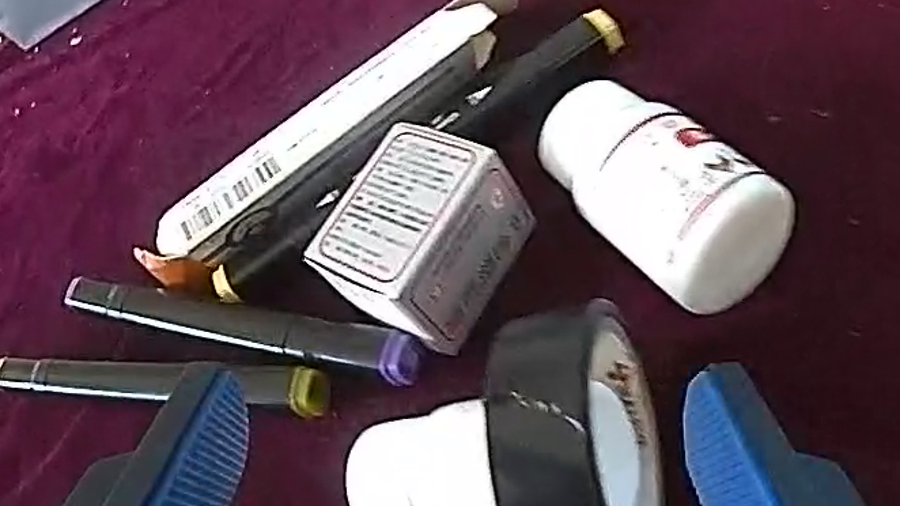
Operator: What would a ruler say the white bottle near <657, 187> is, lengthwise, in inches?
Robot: 2.6 inches
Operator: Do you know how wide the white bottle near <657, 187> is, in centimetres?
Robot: 3.3 centimetres
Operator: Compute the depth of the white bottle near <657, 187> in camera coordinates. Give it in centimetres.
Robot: 18.2 centimetres
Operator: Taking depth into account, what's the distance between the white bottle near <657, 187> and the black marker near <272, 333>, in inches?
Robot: 4.5 inches
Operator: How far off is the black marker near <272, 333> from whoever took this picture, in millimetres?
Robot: 227 millimetres
